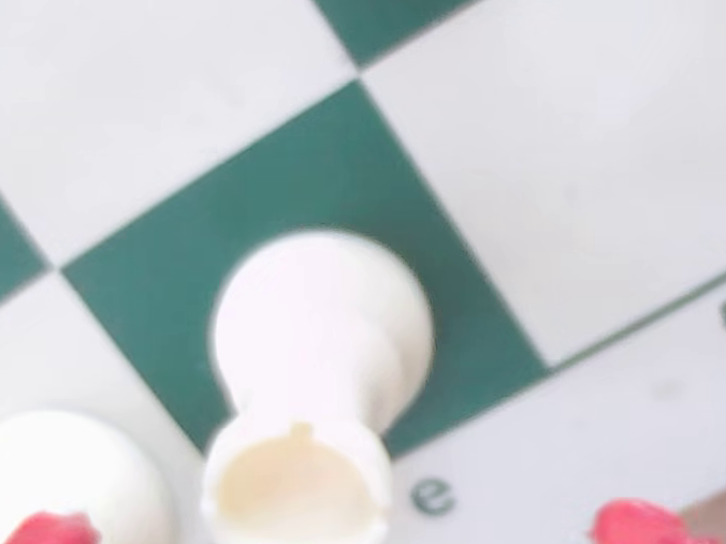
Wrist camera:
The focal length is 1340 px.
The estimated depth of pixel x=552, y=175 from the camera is 0.128 metres.
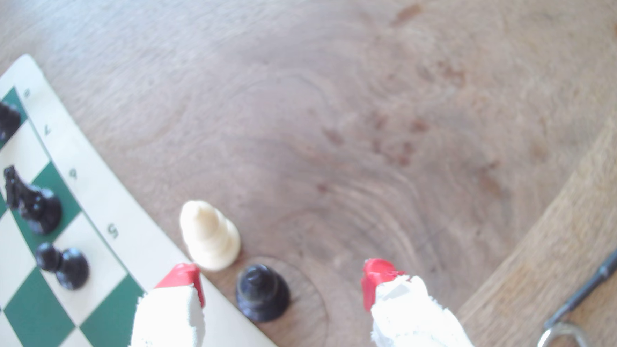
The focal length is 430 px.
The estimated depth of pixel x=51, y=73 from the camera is 0.203 metres.
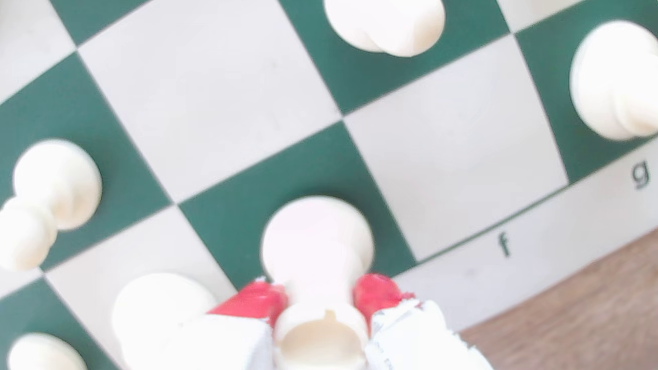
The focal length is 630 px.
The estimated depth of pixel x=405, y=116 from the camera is 0.119 metres.
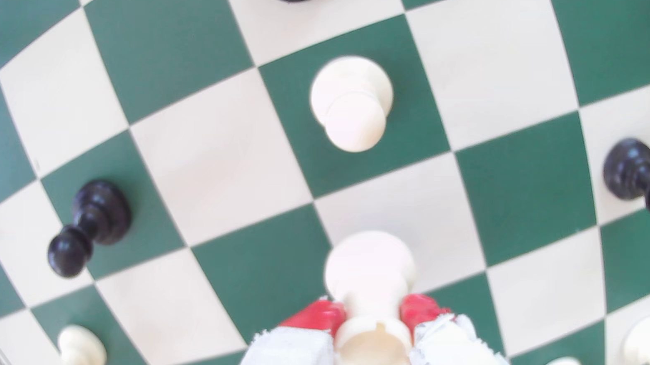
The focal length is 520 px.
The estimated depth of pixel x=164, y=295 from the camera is 0.143 metres.
